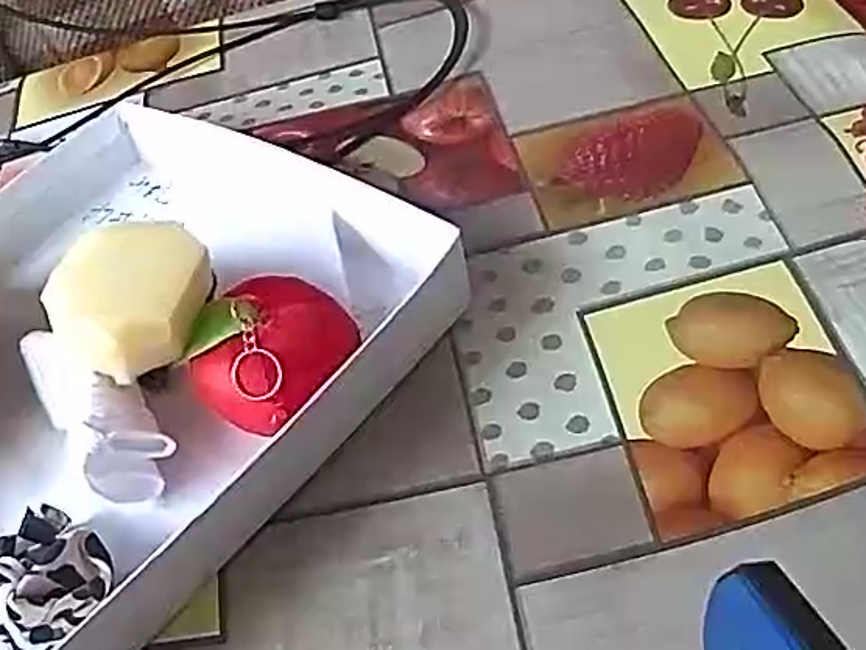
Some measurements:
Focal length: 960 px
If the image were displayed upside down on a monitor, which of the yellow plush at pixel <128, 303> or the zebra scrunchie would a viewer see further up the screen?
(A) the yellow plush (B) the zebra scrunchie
B
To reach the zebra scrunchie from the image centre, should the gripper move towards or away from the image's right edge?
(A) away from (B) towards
A
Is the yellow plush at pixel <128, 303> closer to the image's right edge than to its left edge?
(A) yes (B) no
B
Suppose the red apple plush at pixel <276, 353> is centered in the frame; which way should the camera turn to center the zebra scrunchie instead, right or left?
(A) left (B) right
A
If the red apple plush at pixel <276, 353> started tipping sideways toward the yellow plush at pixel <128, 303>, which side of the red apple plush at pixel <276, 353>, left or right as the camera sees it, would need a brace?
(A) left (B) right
A
